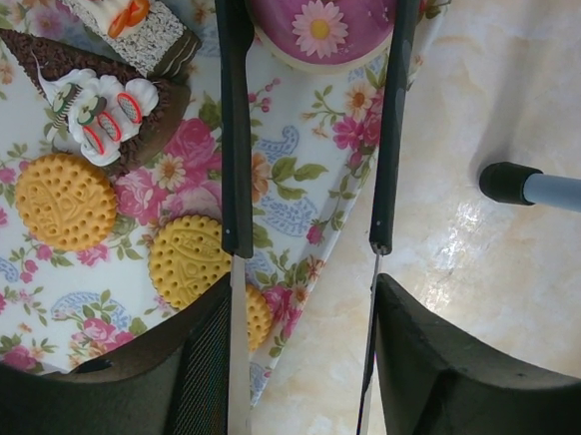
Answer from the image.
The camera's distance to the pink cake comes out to 6.0 inches.
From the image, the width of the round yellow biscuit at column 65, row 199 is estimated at 1.9 inches.
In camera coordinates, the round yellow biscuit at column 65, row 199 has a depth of 8.1 inches.
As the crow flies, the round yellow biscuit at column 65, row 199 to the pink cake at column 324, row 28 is 5.7 inches.
